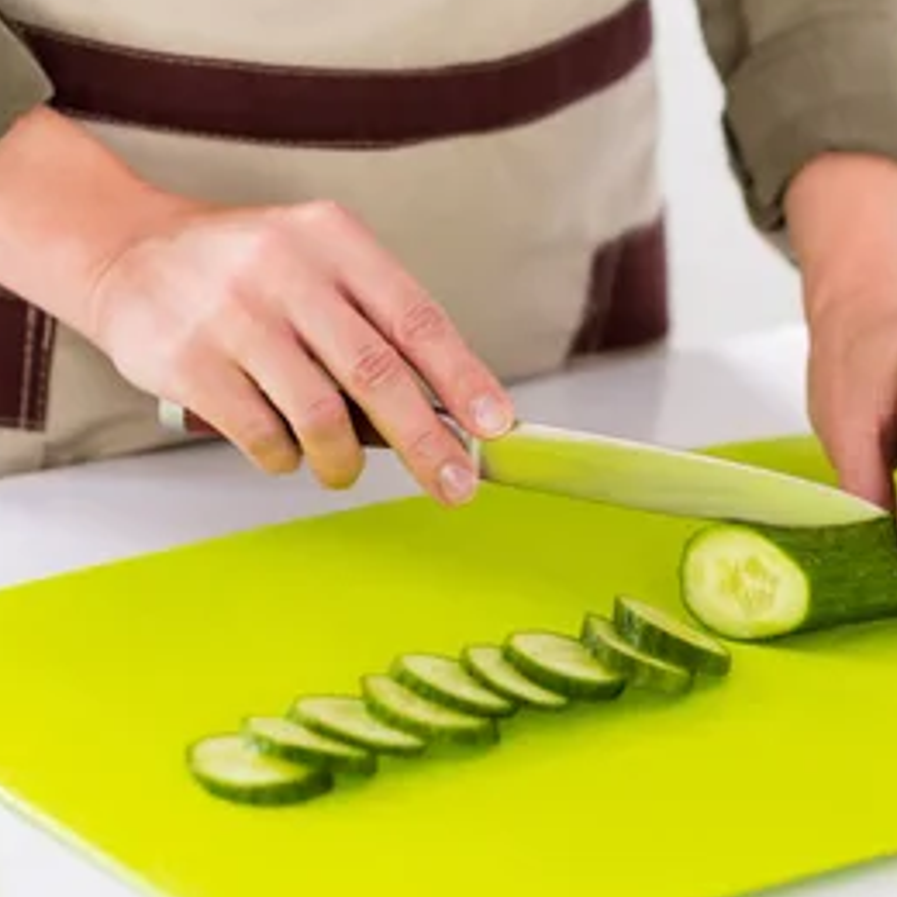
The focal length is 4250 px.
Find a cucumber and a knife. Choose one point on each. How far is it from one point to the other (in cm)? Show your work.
Cucumber: at (798, 577), depth ≈ 123.9 cm
Knife: at (626, 474), depth ≈ 131.2 cm
Offset in the image plane ≈ 6.1 cm
Depth offset = 131.2 - 123.9 = 7.3 cm
Straight-line distance = sqrt(offset in the image plane^2 + depth offset^2) = sqrt(6.1^2 + 7.3^2) = 9.5 cm
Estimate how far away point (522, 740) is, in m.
1.17
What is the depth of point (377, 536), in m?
1.32
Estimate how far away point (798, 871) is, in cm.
109.9
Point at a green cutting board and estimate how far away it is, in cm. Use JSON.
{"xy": [581, 771], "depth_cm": 115.4}
